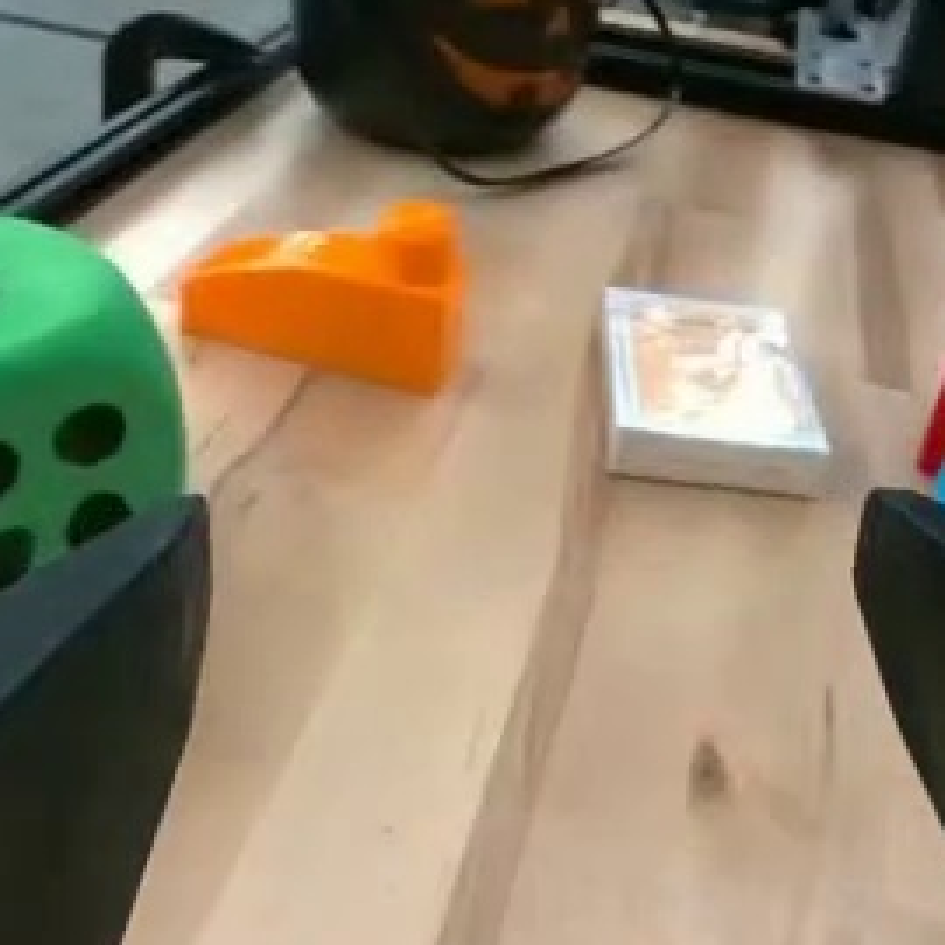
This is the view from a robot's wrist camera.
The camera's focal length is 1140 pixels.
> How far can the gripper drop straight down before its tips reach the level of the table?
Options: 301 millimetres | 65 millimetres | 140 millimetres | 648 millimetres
140 millimetres
